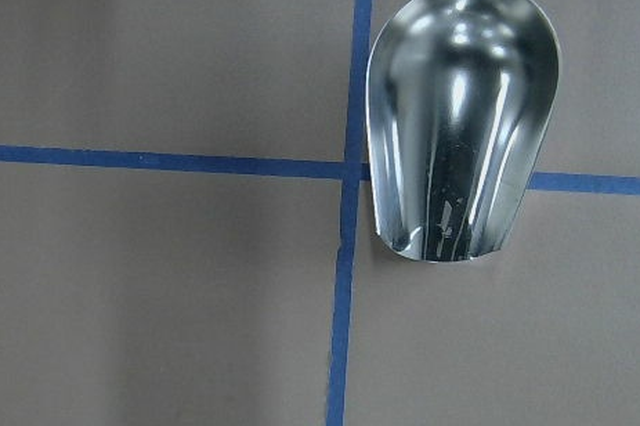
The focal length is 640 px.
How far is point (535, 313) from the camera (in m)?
0.363
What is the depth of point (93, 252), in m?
0.390
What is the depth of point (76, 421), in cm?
39.0
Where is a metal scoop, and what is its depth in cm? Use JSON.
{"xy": [463, 60], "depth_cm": 33.2}
